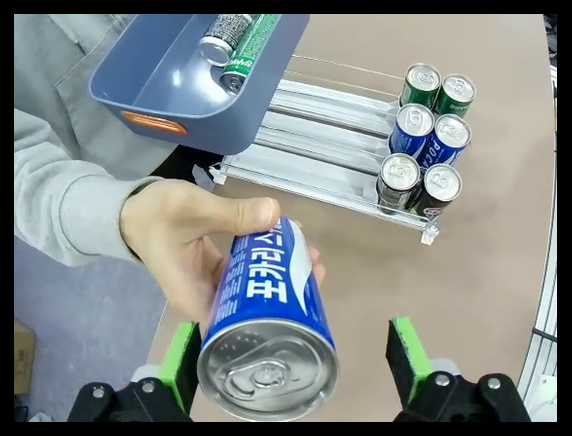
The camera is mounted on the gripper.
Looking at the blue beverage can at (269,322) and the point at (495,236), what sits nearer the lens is the blue beverage can at (269,322).
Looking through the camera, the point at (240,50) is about 35 cm away.
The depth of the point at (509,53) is 60 cm.
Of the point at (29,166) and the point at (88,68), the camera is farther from the point at (88,68).
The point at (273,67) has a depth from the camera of 34 cm.
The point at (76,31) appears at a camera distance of 35 cm.
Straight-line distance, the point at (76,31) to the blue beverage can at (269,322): 44 cm.
